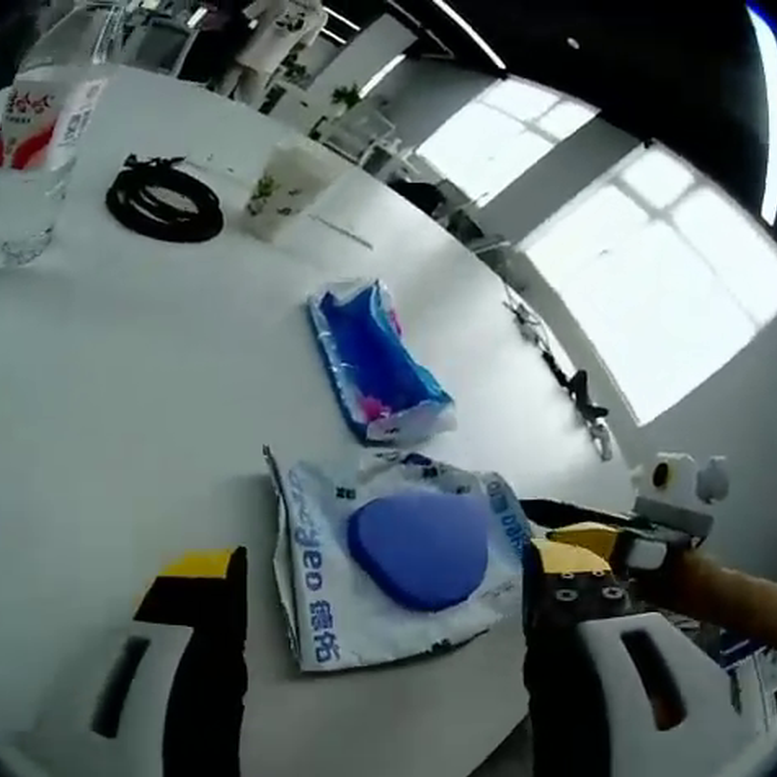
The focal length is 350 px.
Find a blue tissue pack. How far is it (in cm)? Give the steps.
Location: (374, 356)
Edges: (327, 288), (418, 442)
Apparent size = √((418 - 327)² + (442 - 288)²) = 179 px
Real size ≈ 14.6 cm
Depth = focal length × real size / apparent size = 350 × 14.6 / 179 = 28.5 cm
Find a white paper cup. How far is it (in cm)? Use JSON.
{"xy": [289, 188], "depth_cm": 25.2}
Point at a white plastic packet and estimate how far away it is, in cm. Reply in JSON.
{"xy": [358, 612], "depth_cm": 14.5}
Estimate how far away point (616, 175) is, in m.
1.845
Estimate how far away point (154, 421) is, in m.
0.139
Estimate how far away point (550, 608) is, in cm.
6.8
